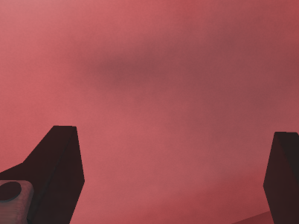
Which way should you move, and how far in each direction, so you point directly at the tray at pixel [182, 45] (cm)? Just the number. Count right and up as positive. [+0.2, +0.6]
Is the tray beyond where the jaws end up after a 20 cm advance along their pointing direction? no
